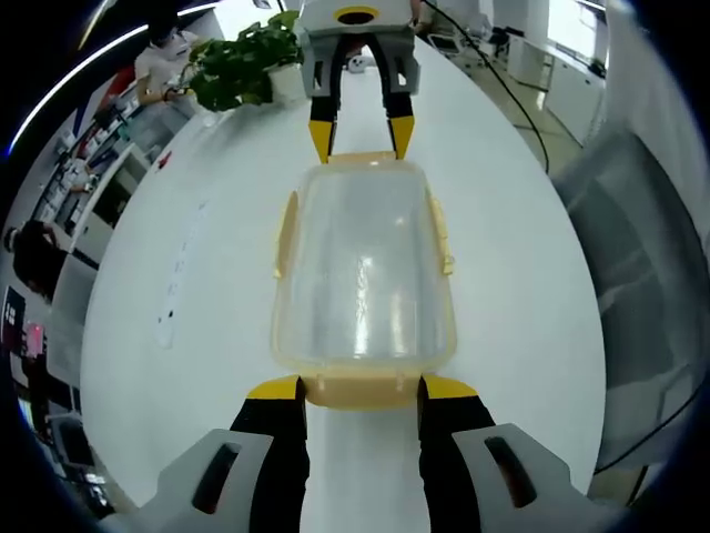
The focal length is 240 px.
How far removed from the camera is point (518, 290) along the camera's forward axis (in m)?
0.211

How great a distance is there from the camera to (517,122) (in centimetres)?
157.4

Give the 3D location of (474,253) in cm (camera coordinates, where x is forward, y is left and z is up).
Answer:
(23.8, -12.4, 1.5)

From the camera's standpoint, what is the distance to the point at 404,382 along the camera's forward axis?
0.349ft

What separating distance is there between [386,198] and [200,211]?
347mm

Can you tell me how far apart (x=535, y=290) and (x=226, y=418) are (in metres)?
0.373

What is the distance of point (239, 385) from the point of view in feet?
0.692

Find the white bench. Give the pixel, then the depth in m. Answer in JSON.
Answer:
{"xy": [200, 300], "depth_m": 0.268}

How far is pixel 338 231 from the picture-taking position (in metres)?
0.231

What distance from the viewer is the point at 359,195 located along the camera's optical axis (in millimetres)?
244

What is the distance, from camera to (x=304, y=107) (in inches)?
18.42

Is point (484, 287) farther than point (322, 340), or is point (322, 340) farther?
point (484, 287)

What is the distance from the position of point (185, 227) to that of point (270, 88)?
0.387 meters

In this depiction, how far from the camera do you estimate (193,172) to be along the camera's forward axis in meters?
0.439

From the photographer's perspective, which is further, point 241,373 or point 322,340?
point 241,373

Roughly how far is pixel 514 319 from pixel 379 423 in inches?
6.52

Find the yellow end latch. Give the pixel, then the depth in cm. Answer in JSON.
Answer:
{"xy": [357, 389], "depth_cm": 10.6}

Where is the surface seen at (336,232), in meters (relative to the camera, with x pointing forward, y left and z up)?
(0.231, 0.024, 0.034)

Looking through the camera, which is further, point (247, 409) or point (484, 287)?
point (484, 287)
